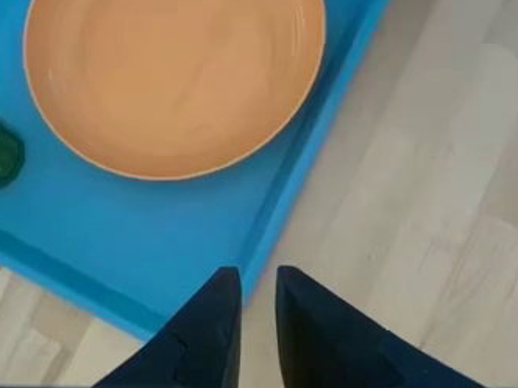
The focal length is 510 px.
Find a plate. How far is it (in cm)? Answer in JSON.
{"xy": [173, 35], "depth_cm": 43.4}
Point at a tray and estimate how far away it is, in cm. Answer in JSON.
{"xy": [114, 239], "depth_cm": 42.1}
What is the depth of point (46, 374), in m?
0.414
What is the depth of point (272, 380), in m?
0.390
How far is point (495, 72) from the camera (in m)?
0.401
